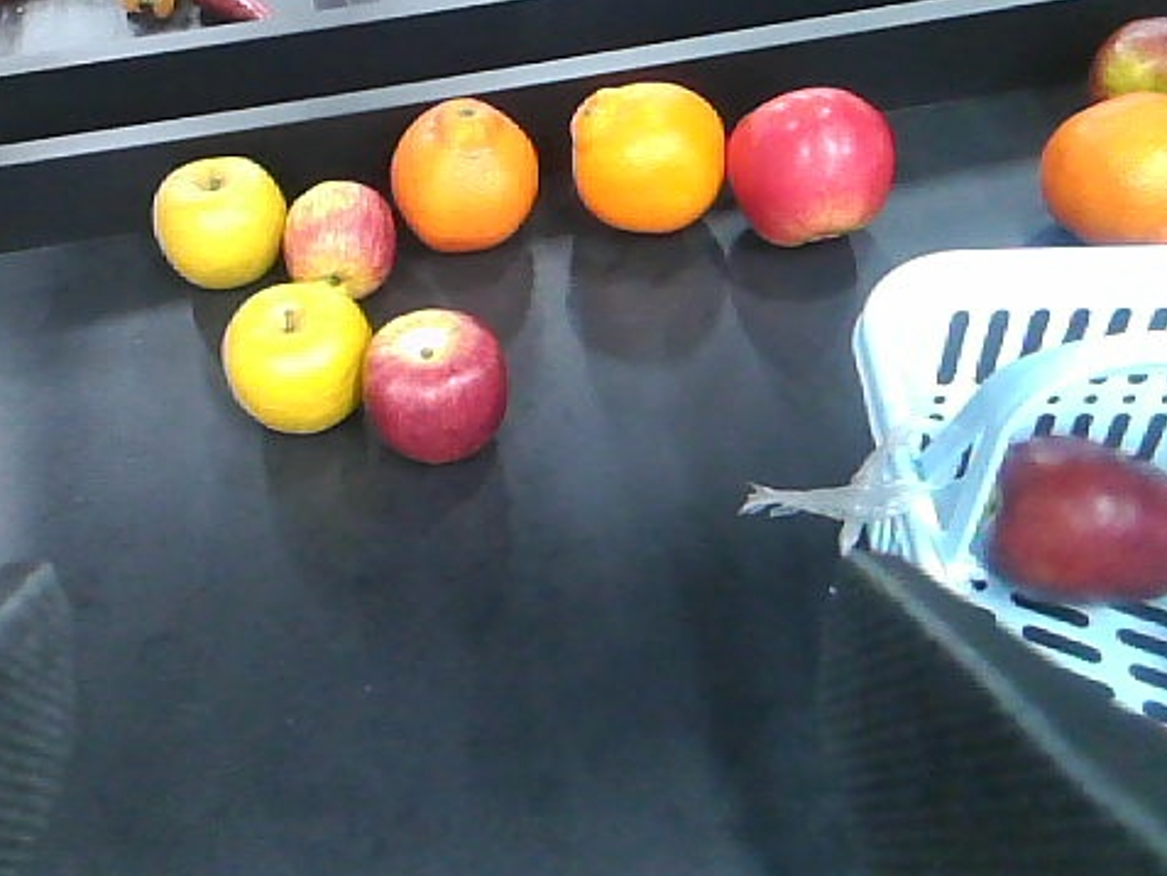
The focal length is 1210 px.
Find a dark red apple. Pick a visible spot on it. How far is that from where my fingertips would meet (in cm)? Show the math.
Where the fingertips would meet: pixel (452, 634), depth ~ 12.0 cm
Dark red apple: pixel (1092, 522), depth ~ 50.9 cm
Ahead = object depth - fingertip depth = 50.9 - 12.0 = 38.9 cm
Right of the fingertips ~ 26.8 cm
Down from the fingertips ~ 4.9 cm
Distance = sqrt(ahead**2 + right**2 + down**2) = sqrt(38.9**2 + 26.8**2 + 4.9**2) = 47.5 cm
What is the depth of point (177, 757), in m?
0.537
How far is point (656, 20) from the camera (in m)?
0.869
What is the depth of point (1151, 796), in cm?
7.5
